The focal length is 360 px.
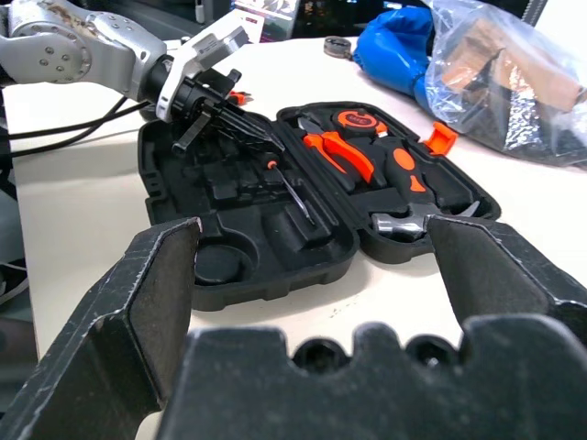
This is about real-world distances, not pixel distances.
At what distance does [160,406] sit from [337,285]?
20.3cm

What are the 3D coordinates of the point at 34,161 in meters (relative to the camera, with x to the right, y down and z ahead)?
(-0.241, -0.053, 0.341)

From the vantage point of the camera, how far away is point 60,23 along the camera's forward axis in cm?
27.2

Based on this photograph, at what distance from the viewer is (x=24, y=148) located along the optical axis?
0.356 m

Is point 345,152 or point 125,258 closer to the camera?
point 125,258

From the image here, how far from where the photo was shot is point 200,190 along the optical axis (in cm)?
31.0

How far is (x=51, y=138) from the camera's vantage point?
374mm

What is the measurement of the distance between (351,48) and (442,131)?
0.452 meters

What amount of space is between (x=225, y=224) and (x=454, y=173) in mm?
228

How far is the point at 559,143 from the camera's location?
43.5cm

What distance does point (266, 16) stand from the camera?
102.9 centimetres

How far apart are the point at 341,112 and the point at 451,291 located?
375mm

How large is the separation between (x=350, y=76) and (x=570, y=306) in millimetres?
622

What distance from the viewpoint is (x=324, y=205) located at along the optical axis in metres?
0.301

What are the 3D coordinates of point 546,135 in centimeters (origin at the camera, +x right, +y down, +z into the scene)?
(30.8, -9.9, 43.6)

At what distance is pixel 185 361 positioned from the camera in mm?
45

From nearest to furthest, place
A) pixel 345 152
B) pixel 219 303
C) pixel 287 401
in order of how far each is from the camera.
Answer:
pixel 287 401 < pixel 219 303 < pixel 345 152

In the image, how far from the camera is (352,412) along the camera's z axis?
39mm

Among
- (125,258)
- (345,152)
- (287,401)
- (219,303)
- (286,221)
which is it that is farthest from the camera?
(345,152)

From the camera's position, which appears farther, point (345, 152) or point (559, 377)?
point (345, 152)

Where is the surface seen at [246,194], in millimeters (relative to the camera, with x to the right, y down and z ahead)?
(-37, -19, 307)

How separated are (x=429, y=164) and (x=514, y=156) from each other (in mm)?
172

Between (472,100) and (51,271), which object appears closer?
(51,271)
